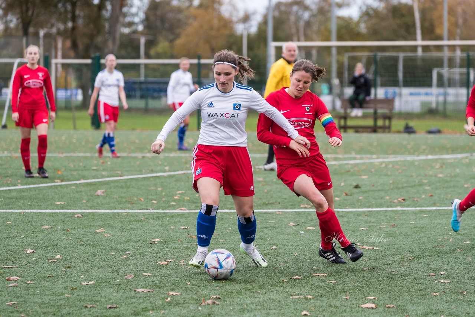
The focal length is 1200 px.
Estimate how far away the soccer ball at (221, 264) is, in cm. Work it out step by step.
Edges: (204, 265), (235, 265)
Actual span ~ 24.3 cm
Span in the image = 235 - 204 = 31 px
Depth = focal length * actual span / span in the image = 1200 * 24.3 / 31 = 940.6 cm
